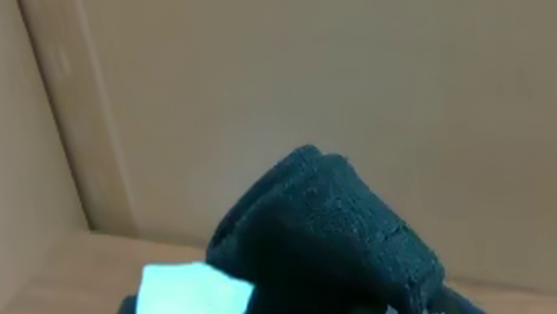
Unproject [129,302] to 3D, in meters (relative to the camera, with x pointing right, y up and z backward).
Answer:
(-0.179, -0.179, -0.904)

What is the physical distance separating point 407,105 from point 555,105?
0.167 m

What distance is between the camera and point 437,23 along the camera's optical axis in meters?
0.666

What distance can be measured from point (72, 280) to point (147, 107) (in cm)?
27.2

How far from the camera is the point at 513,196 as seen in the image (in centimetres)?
79.4

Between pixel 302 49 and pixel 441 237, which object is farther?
pixel 441 237

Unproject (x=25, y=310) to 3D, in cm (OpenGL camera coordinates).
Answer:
(-31.1, -19.0, -94.0)

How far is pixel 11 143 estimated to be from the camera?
0.891m

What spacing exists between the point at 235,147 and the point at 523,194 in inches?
14.39

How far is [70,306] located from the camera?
3.085 ft

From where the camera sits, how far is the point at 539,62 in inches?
25.98

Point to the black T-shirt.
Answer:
(321, 229)

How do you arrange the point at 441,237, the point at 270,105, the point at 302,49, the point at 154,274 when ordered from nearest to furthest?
1. the point at 302,49
2. the point at 270,105
3. the point at 441,237
4. the point at 154,274

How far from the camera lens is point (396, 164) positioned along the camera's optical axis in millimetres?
812

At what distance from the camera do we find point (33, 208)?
3.158ft

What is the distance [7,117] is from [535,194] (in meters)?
0.651

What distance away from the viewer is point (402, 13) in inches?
26.42
